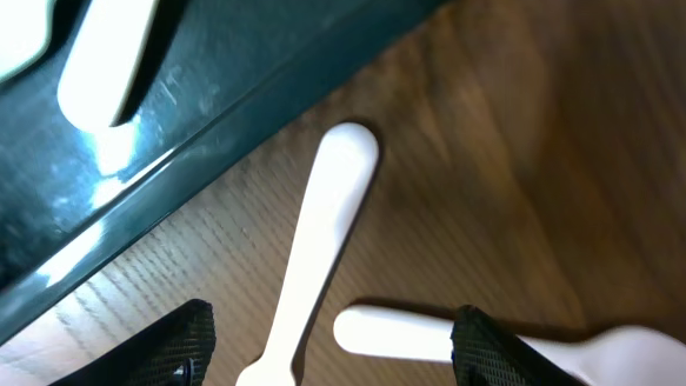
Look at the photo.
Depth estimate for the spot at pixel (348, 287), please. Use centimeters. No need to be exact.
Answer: 17 centimeters
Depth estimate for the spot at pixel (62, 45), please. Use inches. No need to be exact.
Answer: 5 inches
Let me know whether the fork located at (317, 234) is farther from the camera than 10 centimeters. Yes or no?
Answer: yes
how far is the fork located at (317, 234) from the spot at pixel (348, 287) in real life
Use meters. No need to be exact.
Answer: 0.03 meters
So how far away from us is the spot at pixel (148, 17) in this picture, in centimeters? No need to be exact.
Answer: 13 centimeters
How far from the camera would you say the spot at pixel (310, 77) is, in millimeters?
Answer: 142 millimeters
